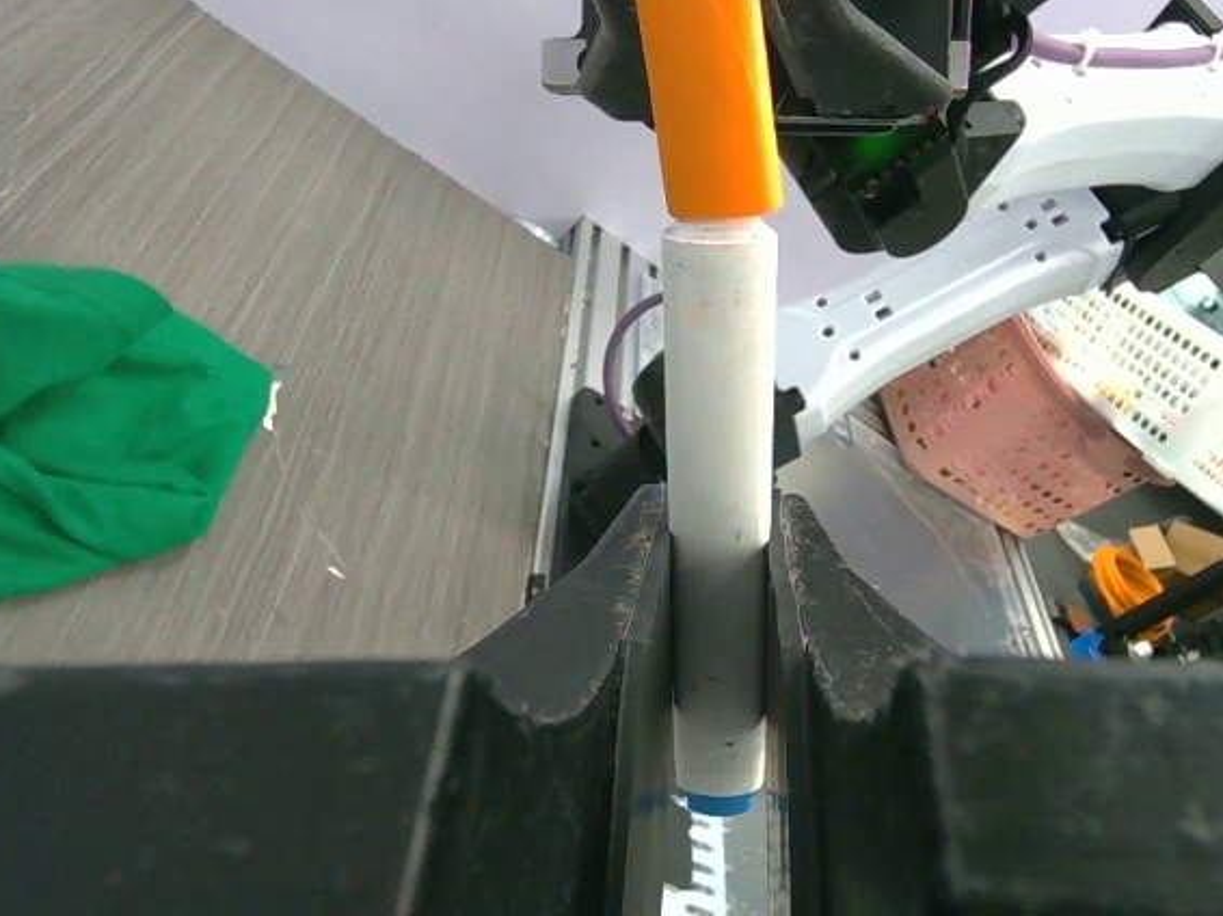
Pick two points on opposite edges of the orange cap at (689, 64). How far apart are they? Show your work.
Real span ≈ 1.2 cm
Endpoints: (646, 71), (765, 54)
Apparent span = √((765 - 646)² + (71 - 54)²) = 120 px
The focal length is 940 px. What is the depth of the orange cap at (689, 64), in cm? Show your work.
Distance = focal length · real span / apparent span = 940 · 1.2 / 120 = 9.4 cm
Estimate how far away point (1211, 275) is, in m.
1.060
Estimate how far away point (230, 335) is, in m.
0.452
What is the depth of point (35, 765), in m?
0.032
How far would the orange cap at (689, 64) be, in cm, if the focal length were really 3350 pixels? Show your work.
Distance = focal length · real span / apparent span = 3350 · 1.2 / 120 = 33.5 cm
